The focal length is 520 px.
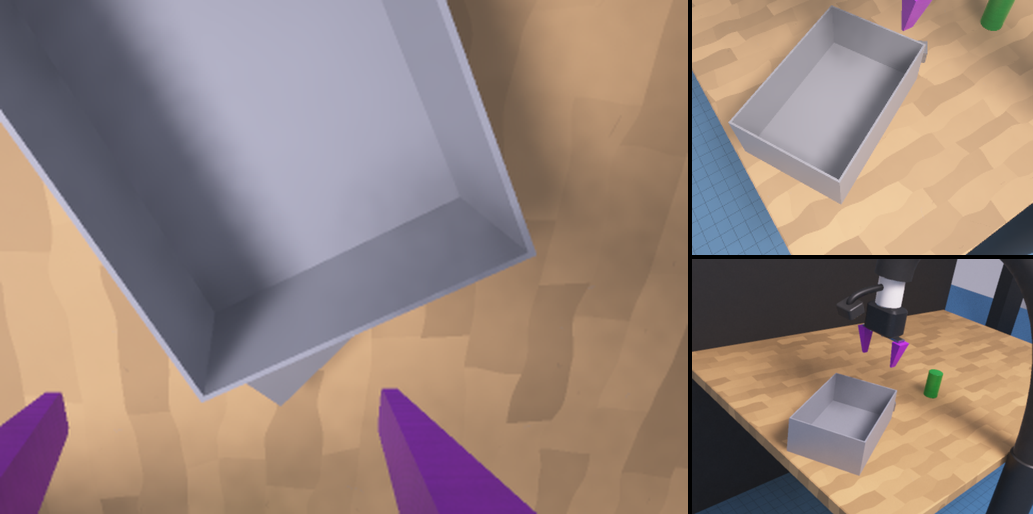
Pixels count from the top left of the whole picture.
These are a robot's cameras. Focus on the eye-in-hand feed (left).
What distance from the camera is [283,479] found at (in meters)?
0.37

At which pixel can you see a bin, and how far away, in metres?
[200, 49], 0.248 metres

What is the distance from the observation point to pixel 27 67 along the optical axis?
0.21m

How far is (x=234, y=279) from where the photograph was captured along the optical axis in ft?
0.99

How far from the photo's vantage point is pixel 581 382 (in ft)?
1.23

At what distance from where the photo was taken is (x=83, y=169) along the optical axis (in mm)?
219

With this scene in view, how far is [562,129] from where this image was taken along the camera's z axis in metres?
0.30

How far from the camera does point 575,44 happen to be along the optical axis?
0.28 metres
